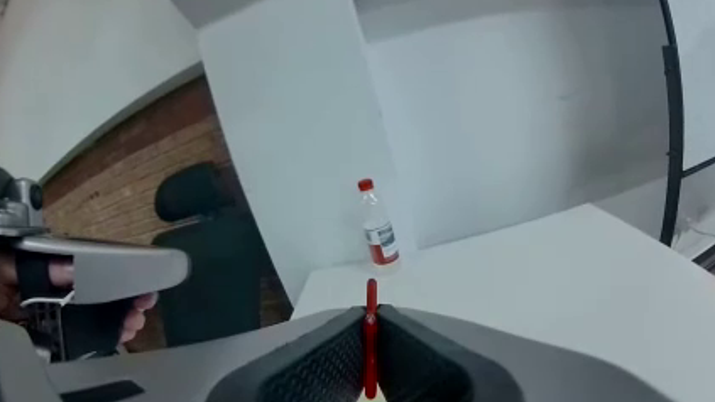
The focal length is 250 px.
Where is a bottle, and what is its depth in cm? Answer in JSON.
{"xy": [376, 223], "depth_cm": 51.7}
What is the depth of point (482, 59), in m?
0.602
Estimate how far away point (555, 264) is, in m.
0.409
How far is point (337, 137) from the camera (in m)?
0.555
